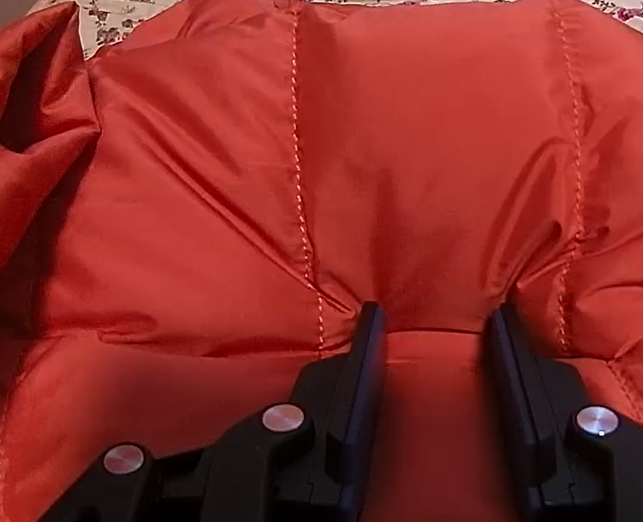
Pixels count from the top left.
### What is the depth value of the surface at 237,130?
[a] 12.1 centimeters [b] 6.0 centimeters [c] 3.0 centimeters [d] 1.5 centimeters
a

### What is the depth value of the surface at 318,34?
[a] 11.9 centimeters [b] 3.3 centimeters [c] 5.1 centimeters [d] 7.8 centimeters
a

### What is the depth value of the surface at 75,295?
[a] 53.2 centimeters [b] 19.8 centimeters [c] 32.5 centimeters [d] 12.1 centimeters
d

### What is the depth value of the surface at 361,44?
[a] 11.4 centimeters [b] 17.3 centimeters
a

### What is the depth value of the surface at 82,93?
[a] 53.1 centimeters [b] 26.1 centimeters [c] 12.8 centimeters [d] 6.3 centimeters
c

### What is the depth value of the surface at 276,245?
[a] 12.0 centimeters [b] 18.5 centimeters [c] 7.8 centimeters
a

